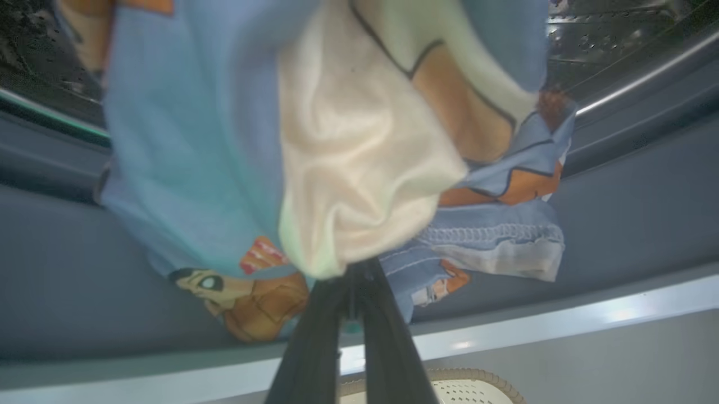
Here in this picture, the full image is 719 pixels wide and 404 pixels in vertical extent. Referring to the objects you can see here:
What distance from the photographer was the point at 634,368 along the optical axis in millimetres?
453

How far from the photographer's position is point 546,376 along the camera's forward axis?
42.8 cm

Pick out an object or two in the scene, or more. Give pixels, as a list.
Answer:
- clothes (191, 139)

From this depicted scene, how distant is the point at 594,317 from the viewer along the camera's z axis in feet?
0.560

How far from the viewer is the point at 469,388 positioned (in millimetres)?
295

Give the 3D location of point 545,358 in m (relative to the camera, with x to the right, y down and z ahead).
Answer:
(0.302, 0.232, 0.439)

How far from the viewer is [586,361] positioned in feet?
1.467

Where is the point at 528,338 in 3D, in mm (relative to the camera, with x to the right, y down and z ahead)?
(115, 83, 186)

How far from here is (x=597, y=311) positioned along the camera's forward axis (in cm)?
16.8

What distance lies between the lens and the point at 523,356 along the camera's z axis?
1.428 ft

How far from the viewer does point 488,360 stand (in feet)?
1.386
